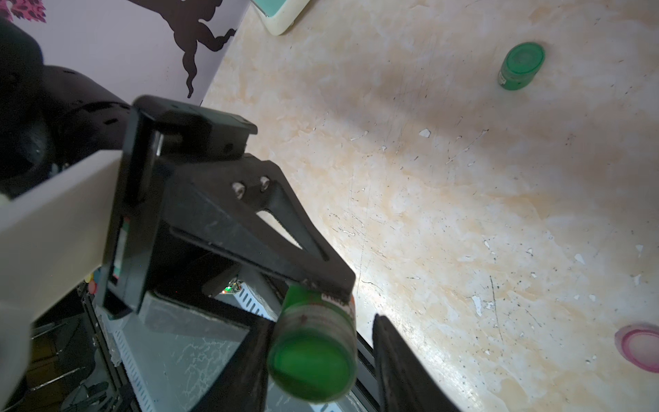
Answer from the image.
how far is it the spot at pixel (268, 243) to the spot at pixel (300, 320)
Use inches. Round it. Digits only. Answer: 1
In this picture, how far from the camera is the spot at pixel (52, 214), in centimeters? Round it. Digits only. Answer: 6
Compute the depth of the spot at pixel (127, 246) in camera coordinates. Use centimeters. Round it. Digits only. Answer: 9
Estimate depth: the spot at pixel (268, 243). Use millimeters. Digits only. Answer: 88
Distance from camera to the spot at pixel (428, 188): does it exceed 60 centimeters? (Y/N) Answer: N
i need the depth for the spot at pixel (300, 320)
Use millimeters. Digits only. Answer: 84
